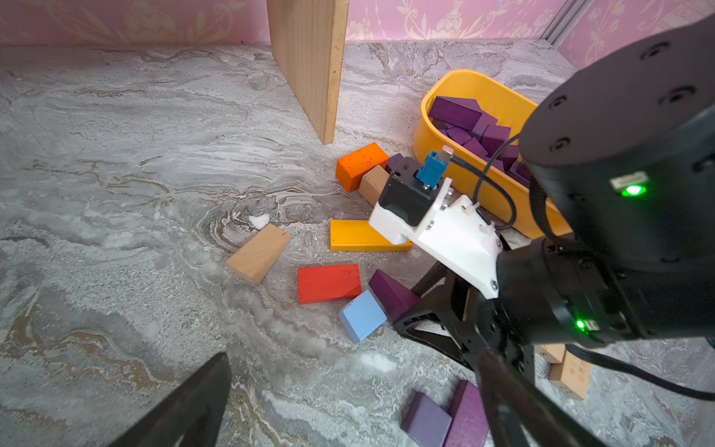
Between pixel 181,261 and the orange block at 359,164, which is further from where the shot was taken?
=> The orange block at 359,164 is the farther one.
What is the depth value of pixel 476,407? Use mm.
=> It's 212 mm away.
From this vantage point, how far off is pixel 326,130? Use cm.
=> Estimated at 32.0 cm.
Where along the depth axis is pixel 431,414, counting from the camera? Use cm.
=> Roughly 20.4 cm from the viewpoint.
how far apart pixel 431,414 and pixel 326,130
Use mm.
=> I get 297 mm.
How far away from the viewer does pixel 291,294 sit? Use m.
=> It's roughly 0.244 m from the lens.
